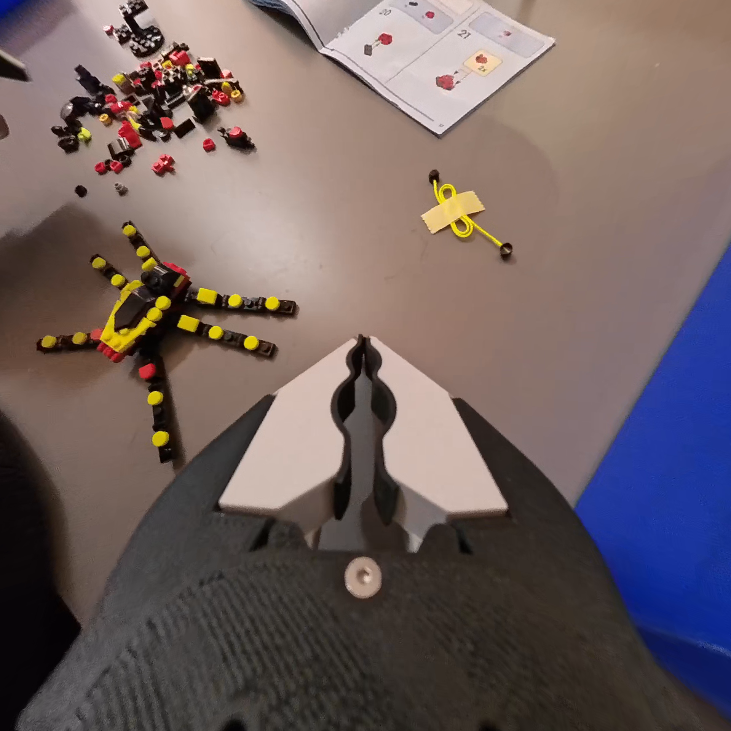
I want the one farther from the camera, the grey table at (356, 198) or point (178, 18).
Checking the grey table at (356, 198) against point (178, 18), the farther from the camera turns out to be point (178, 18).
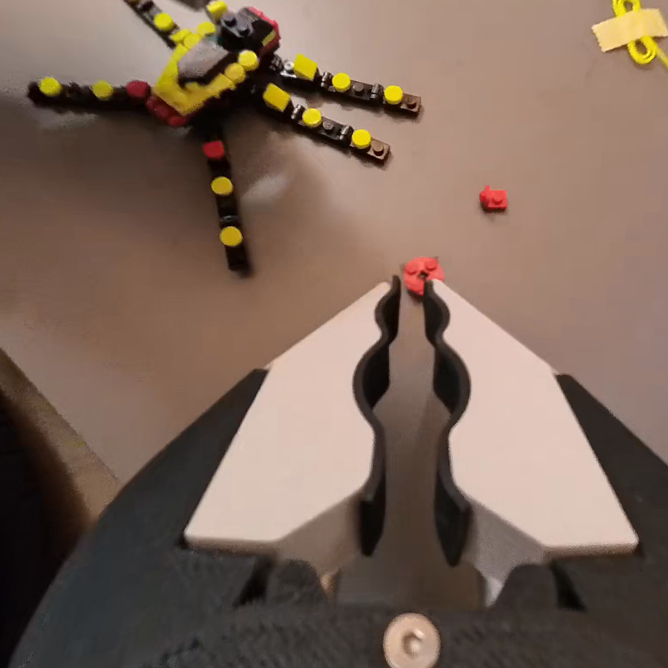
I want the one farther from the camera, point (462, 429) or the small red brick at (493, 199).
Checking point (462, 429) against the small red brick at (493, 199), the farther from the camera turns out to be the small red brick at (493, 199).
